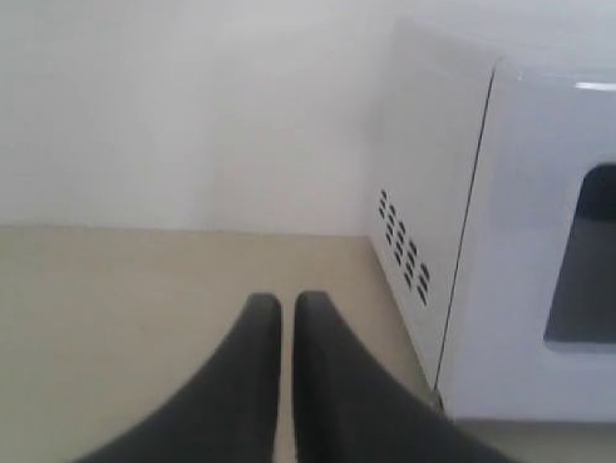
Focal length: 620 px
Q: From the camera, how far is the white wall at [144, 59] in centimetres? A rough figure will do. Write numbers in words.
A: fifty-seven centimetres
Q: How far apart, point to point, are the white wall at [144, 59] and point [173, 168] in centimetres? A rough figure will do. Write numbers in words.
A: eleven centimetres
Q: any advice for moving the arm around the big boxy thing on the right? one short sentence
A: Approach it slowly and keep the fingers clear of its side and front edge, since it's too bulky to grasp across.
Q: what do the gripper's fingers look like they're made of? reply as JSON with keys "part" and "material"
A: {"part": "gripper fingers", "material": "dark plastic or rubber, hard to tell with the blur"}
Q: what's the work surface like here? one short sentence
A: It's a plain, flat beige surface with a white wall behind it.
